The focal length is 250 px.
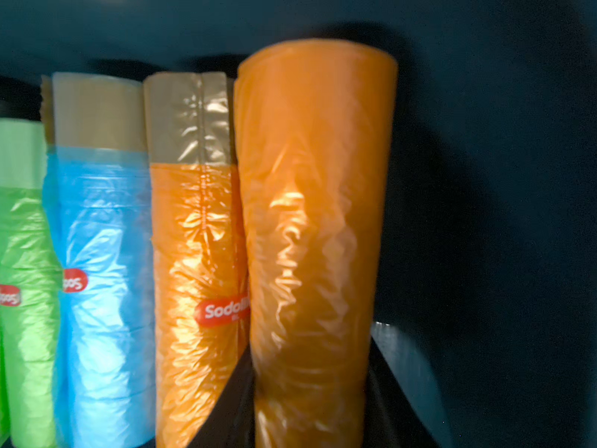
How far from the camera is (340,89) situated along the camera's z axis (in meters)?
0.06

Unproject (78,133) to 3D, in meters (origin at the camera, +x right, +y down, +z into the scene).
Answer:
(-0.081, -0.031, 0.091)

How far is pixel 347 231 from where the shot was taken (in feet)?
0.23

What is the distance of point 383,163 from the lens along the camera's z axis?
7.5 centimetres

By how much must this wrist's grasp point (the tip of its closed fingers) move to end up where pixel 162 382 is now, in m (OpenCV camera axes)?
(-0.057, 0.010, 0.003)

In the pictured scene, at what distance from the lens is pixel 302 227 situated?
70 millimetres

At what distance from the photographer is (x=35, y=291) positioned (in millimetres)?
112

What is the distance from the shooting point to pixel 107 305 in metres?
0.10

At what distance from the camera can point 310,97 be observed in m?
0.07

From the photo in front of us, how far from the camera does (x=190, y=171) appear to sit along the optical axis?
0.08 meters

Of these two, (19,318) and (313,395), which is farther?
(19,318)

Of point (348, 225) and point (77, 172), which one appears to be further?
point (77, 172)

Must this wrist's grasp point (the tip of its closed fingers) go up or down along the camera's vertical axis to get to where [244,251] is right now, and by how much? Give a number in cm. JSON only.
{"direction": "up", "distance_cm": 3.8}

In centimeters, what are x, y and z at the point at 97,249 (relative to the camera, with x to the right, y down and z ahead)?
(-7.9, 0.9, 9.8)

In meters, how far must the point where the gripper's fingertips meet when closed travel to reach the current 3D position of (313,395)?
0.03

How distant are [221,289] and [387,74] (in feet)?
0.27

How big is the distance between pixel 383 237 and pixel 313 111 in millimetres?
70

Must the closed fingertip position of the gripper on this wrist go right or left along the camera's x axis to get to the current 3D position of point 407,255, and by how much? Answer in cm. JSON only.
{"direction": "right", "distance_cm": 4.5}

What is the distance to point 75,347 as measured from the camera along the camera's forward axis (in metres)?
0.10

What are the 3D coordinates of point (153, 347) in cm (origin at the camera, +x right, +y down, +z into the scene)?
(-6.5, 5.1, 11.4)

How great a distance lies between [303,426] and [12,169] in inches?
5.62

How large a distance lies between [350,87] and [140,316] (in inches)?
4.56

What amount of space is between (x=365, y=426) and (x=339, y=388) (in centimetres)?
1.7

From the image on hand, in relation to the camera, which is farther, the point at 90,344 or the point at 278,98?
the point at 90,344

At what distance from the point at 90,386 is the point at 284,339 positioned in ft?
0.31
